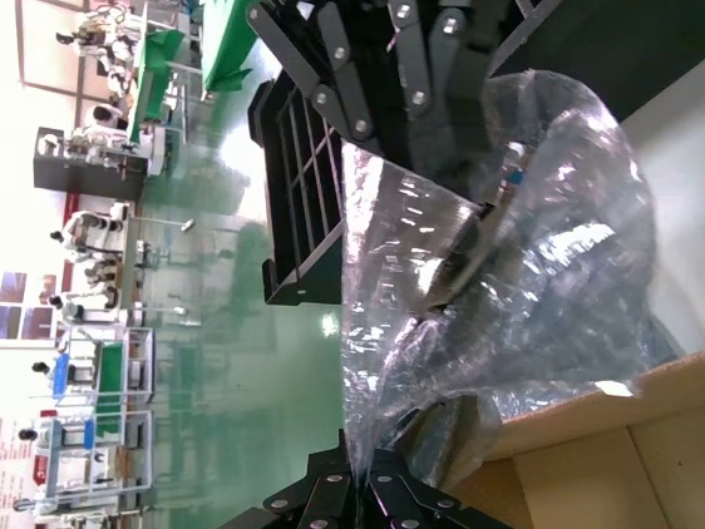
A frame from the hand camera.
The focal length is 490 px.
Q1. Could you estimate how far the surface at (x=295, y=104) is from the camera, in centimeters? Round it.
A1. The camera is 69 cm from the surface at (x=295, y=104).

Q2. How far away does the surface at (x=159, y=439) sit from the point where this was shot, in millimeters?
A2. Roughly 5902 mm from the viewpoint.

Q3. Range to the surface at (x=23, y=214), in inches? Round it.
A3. Its depth is about 278 in.

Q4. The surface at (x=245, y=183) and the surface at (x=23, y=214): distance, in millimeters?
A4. ~4978 mm

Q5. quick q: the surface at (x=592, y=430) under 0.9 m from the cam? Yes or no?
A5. yes

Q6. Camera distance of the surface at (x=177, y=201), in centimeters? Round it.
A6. It's 629 cm away.

